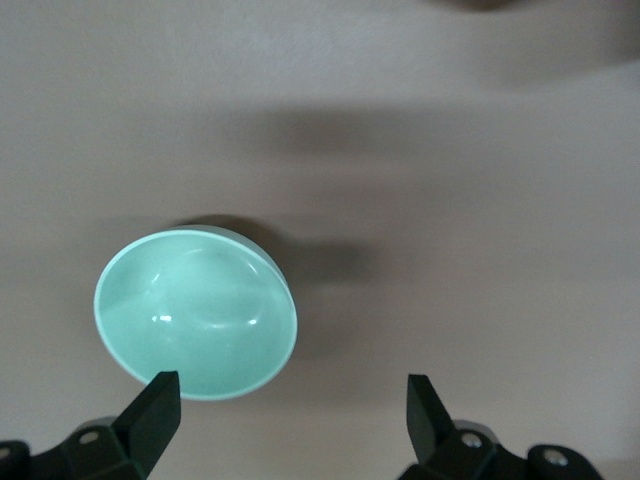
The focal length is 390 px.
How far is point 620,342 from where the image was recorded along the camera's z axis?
333 mm

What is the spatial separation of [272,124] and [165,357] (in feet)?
0.639

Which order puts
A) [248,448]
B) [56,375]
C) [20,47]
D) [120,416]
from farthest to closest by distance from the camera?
[248,448] → [56,375] → [20,47] → [120,416]

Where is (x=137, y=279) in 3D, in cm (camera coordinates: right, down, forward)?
(-13.5, 2.8, 28.0)

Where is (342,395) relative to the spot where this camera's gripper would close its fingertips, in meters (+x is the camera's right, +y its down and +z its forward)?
(0.029, 0.081, 0.190)

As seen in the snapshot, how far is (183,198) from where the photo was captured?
28.2 centimetres

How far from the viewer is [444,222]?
0.291 m

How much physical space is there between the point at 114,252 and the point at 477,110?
286 millimetres

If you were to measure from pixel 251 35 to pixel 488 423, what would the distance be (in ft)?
1.273

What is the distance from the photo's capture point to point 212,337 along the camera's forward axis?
0.313 meters

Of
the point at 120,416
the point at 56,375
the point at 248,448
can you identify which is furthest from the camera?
the point at 248,448

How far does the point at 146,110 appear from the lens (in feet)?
0.849

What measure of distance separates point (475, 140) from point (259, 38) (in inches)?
6.27

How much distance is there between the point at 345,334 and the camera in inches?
12.91

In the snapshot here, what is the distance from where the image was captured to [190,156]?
27.1cm

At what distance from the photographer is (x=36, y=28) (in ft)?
0.787

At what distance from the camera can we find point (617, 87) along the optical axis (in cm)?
25.6

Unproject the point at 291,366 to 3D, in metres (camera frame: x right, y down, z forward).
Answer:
(-0.027, 0.110, 0.341)

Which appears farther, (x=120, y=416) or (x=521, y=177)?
(x=521, y=177)

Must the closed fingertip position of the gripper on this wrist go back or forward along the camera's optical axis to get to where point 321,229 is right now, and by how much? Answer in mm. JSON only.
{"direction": "forward", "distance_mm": 128}

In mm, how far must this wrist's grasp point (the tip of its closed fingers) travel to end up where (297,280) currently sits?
148

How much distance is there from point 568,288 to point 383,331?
0.154 m

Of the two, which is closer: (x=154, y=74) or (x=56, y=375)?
(x=154, y=74)

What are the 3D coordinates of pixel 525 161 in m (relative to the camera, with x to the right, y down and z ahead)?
(0.144, -0.057, 0.274)

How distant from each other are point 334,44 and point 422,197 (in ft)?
0.394

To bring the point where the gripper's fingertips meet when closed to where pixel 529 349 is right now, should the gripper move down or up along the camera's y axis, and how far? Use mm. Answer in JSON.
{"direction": "down", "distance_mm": 35}

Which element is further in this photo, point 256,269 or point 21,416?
point 21,416
